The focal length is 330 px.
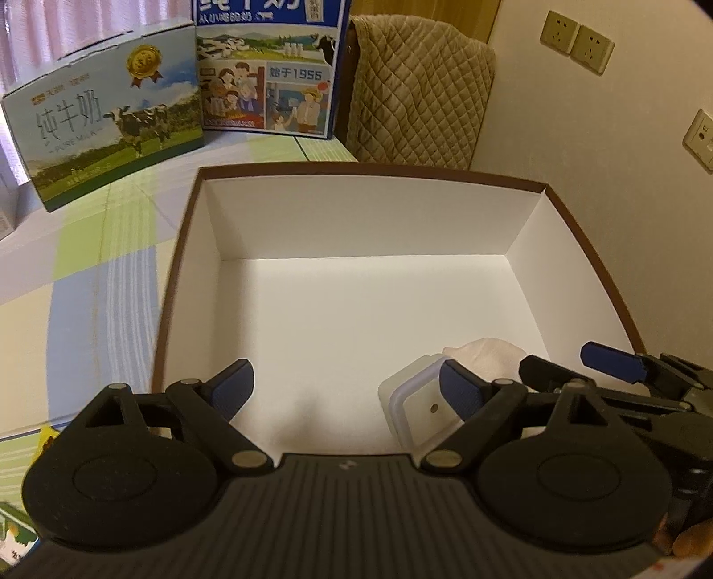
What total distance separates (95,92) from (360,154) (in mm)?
499

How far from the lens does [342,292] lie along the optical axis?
12.84 inches

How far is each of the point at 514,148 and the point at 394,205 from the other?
1.977ft

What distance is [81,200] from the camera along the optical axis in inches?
13.91

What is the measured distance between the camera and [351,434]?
0.248 meters

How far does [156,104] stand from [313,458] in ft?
1.536

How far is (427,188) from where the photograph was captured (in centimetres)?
28.9

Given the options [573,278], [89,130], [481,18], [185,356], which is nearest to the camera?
[185,356]

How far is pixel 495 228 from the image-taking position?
34.5 centimetres

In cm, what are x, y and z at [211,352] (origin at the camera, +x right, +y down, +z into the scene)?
(-11.4, 5.7, 25.6)

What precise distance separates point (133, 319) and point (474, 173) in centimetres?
35.8

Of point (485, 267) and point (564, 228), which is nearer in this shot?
point (564, 228)

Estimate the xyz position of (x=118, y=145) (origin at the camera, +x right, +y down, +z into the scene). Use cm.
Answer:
(-31.7, -19.0, 34.9)

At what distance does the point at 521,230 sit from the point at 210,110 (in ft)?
1.585

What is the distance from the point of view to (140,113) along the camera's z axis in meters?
0.339

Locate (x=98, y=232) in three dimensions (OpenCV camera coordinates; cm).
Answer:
(-31.2, -6.4, 32.7)

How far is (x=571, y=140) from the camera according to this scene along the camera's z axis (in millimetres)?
554

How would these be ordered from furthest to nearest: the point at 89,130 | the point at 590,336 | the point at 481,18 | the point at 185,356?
the point at 481,18 > the point at 89,130 > the point at 590,336 > the point at 185,356

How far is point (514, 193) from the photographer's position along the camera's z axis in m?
0.303

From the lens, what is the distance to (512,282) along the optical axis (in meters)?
0.365

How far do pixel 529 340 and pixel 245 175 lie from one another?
32.6 centimetres

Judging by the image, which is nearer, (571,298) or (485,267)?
(571,298)

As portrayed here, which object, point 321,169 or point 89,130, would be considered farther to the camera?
point 89,130
